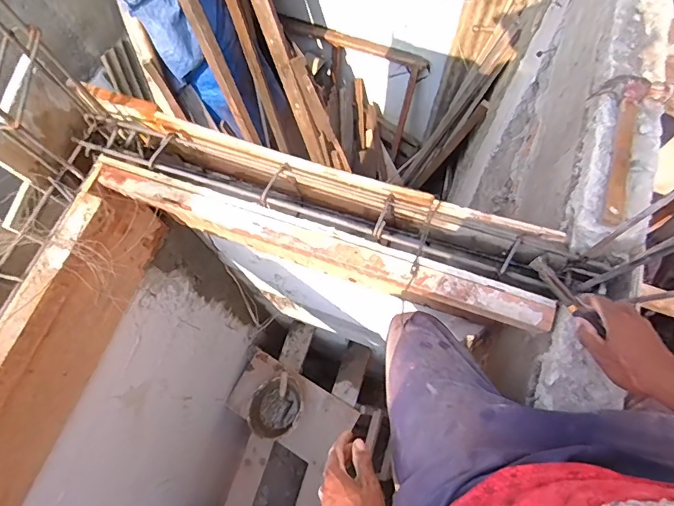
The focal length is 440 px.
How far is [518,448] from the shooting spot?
1.766ft

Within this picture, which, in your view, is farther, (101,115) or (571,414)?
(101,115)

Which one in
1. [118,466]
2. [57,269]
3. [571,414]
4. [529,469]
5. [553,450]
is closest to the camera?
[529,469]

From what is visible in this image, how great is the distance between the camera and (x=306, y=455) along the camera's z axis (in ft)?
6.688

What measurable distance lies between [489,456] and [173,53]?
271.3 cm

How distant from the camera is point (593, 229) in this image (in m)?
0.706

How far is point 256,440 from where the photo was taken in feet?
6.517

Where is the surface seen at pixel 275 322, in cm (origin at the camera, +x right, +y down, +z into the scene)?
(-32.2, 36.2, 233.9)

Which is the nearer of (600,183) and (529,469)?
(529,469)

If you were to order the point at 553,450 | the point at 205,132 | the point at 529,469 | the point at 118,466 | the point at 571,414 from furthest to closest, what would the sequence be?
the point at 118,466 → the point at 205,132 → the point at 571,414 → the point at 553,450 → the point at 529,469

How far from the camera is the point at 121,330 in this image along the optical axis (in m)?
1.099

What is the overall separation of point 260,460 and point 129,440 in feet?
1.845

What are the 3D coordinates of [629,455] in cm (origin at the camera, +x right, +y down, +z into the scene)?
(35.2, 24.3, 54.6)

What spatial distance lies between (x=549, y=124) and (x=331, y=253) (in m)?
0.653

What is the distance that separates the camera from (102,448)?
169.6 cm

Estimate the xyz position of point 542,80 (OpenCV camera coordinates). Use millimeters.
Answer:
(656, -552, 1426)

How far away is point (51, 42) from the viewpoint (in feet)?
7.588

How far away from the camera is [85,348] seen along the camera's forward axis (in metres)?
0.923

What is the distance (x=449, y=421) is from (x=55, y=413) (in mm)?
775

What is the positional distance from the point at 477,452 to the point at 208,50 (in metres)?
2.716

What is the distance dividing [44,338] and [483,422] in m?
0.715

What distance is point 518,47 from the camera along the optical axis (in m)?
2.410

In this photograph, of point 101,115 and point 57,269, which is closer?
point 57,269
